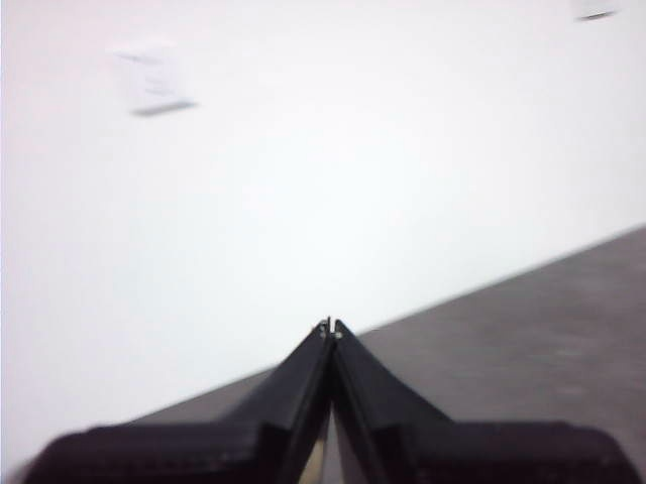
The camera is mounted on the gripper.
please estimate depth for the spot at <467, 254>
About 924 millimetres.
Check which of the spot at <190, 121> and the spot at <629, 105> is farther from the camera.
The spot at <629, 105>.
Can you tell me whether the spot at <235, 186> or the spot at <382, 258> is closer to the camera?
The spot at <235, 186>.
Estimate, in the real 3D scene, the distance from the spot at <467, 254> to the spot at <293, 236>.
About 366 millimetres.
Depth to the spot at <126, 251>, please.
About 711 millimetres.
